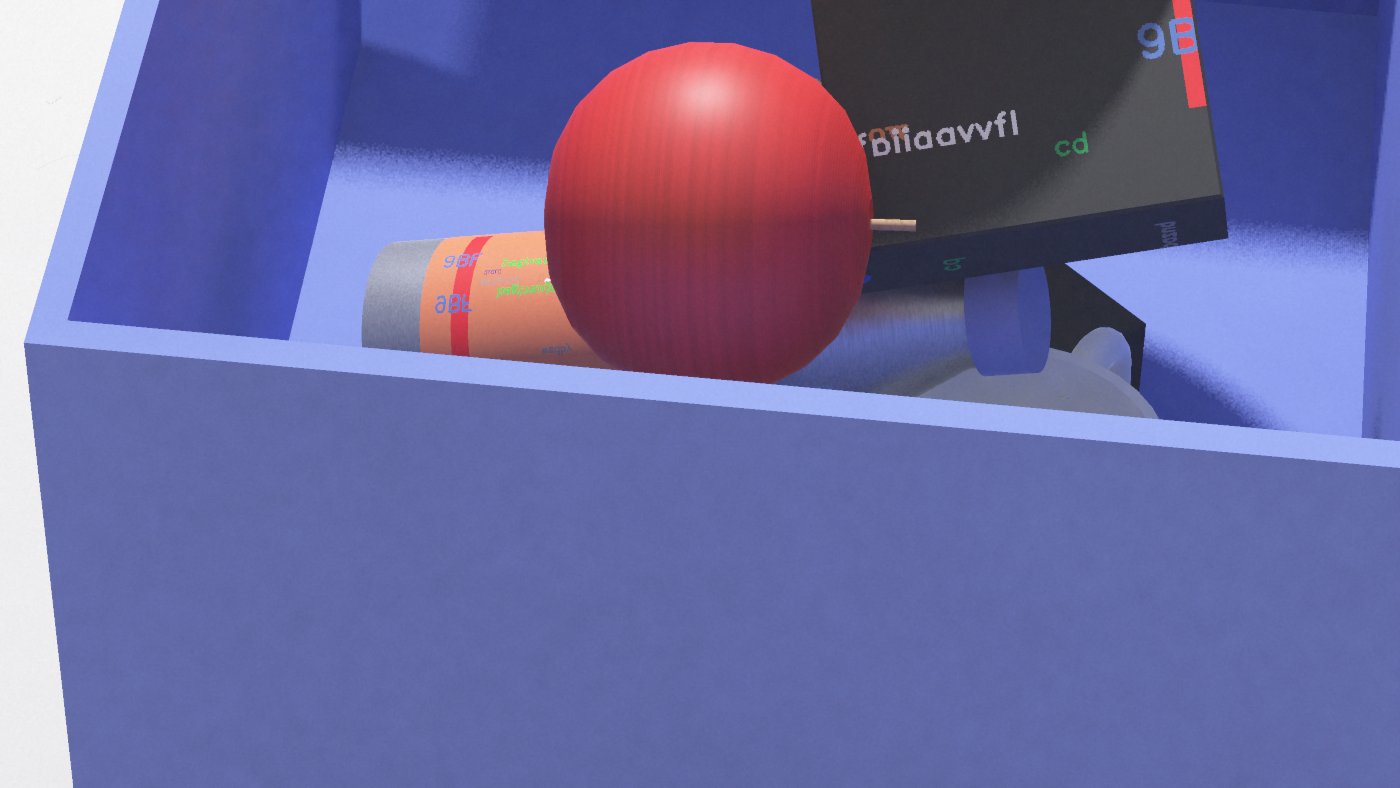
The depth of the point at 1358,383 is 1.39 m.
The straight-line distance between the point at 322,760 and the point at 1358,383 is 0.35 m.
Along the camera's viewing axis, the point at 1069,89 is 1.20 m out.
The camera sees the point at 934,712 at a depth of 1.13 m.
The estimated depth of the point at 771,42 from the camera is 1.48 m.
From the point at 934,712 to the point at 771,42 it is 0.39 m.
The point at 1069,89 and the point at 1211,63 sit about 0.28 m from each other.
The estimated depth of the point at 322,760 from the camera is 1.17 m.
